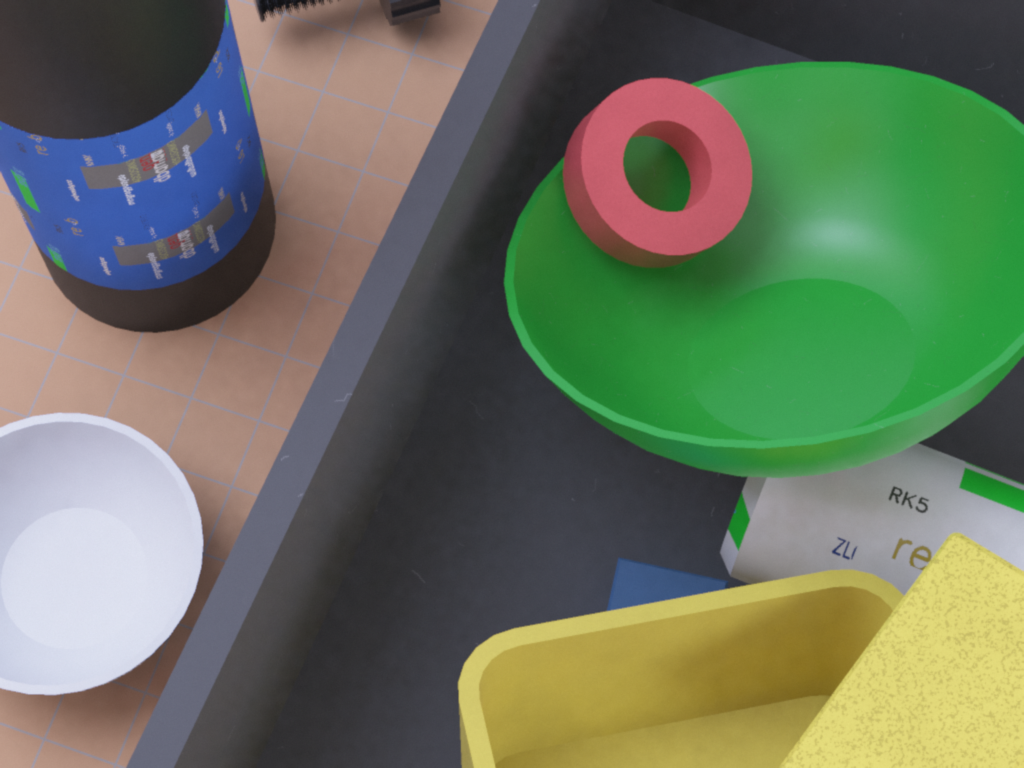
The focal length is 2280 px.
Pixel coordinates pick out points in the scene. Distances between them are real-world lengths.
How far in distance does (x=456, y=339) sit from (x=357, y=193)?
71 millimetres

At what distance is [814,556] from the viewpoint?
2.433ft

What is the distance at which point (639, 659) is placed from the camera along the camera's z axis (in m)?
0.716

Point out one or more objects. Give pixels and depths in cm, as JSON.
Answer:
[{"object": "bowl", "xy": [802, 283], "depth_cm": 78.9}]

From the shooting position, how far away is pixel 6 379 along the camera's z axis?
0.826 metres

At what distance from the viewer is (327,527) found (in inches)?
28.99

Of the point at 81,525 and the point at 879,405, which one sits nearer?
the point at 879,405

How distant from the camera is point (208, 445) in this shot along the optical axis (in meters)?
0.817

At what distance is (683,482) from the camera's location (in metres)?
0.808

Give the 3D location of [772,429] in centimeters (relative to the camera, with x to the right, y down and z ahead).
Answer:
(8.5, 1.5, 74.4)

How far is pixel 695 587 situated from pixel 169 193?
220 millimetres

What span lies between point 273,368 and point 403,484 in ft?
0.217

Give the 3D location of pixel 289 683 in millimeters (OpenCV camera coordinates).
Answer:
(-76, 102, 774)

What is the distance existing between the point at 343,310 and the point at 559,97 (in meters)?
0.113

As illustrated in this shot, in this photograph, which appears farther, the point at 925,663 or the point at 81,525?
the point at 81,525

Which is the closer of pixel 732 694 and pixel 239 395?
pixel 732 694

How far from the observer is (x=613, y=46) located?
87.1 cm

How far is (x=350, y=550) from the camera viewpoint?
2.590 ft
